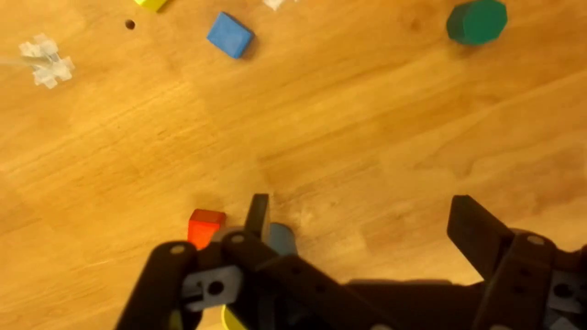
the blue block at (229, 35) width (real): 36 mm
